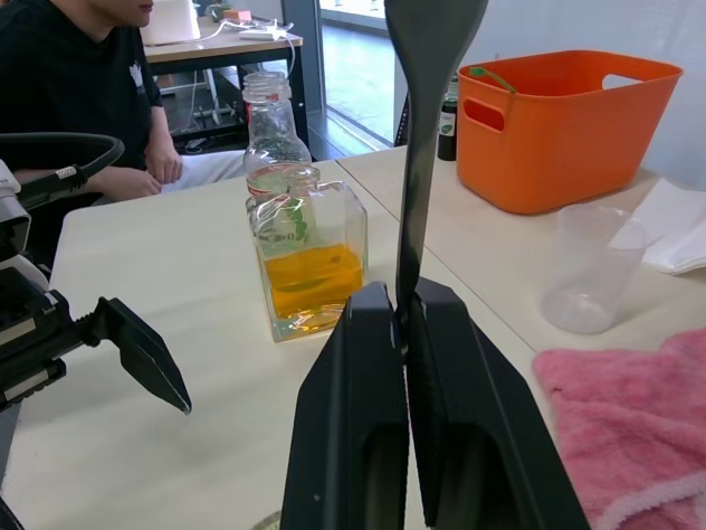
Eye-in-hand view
> Of the person at (73, 86) and the surface at (148, 109), which has the smaller depth?
the person at (73, 86)
> Give the depth of the surface at (460, 98) relative to the camera. In inches, please.
22 inches
> How much deeper does the surface at (43, 315) sit in the image than the surface at (403, 230)? In inches, please.
5 inches
> Check if the surface at (346, 310) is closer to camera than the surface at (151, 88). Write 1 for yes and 0 for no.
1
> Quick one: depth of the surface at (161, 131)? In inches, please.
47 inches
> Say how far the person at (73, 86) is from the surface at (43, 315). In inches, please.
36 inches
